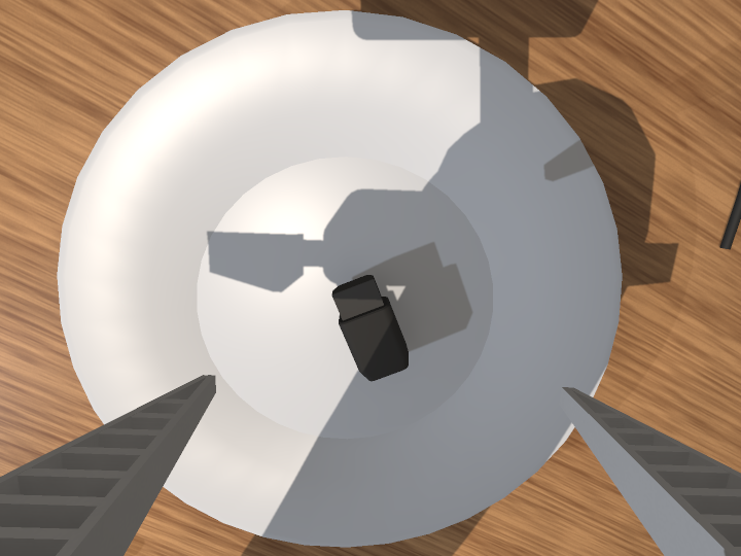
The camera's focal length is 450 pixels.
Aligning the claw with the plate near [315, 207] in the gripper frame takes 2.8 centimetres left and 4.7 centimetres up.
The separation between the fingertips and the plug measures 5.3 centimetres.
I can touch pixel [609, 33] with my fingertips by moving 9.1 centimetres right, 11.5 centimetres up and 7.5 centimetres forward.
